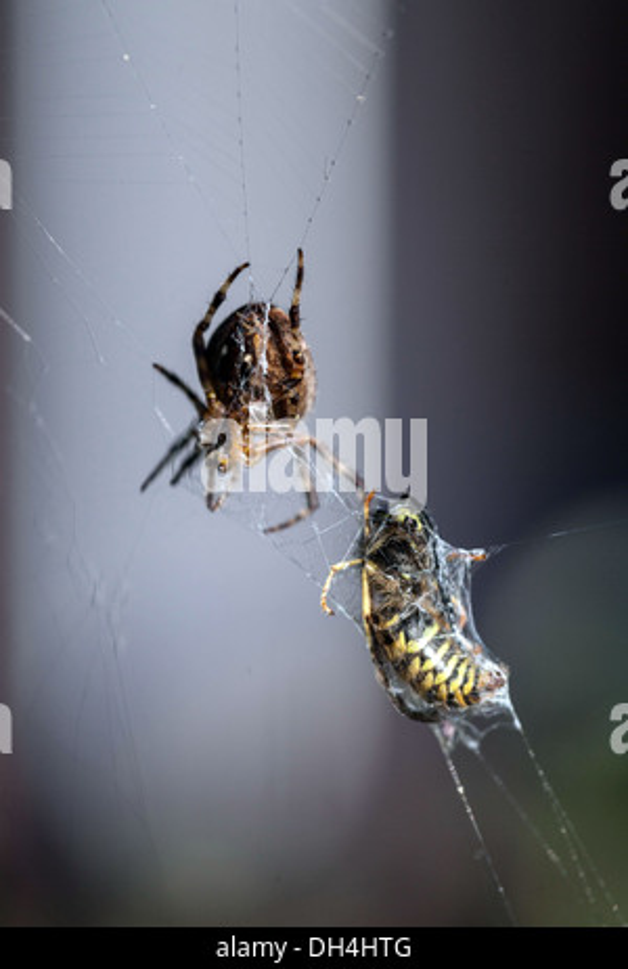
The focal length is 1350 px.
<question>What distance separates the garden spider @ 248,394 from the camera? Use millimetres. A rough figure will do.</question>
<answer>90</answer>
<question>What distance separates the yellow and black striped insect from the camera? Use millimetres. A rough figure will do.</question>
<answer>86</answer>
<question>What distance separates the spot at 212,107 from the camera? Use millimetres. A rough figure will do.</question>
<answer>96</answer>
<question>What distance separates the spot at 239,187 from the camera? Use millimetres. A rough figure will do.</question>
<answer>96</answer>
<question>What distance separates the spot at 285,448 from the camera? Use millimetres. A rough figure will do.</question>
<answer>96</answer>
